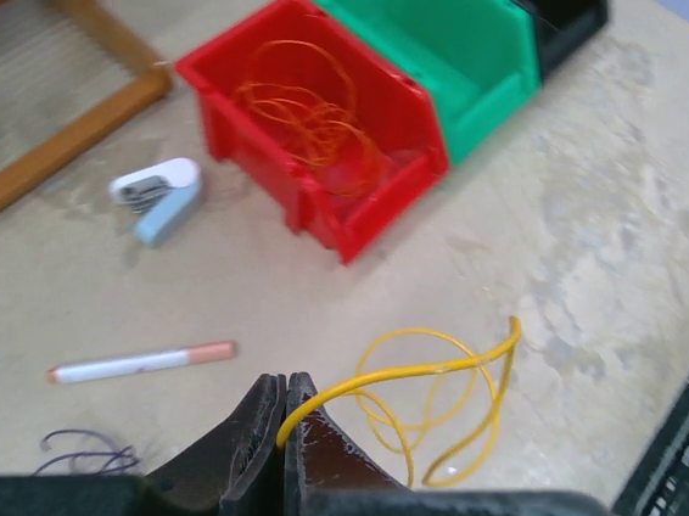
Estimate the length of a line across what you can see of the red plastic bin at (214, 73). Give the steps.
Physical size ≈ 18.2 cm
Edge pixels: (222, 33), (407, 206)
Size in pixels = √((407 - 222)² + (206 - 33)²) = 253 px
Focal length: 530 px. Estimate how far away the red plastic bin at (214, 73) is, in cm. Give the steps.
Distance from the camera = focal length × physical size / size in pixels = 530 × 18.2 / 253 = 38.1 cm
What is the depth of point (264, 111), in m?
0.416
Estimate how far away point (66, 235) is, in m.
0.392
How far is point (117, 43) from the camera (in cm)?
43.3
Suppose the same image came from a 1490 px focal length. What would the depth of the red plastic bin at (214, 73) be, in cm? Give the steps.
Distance from the camera = focal length × physical size / size in pixels = 1490 × 18.2 / 253 = 107.2 cm
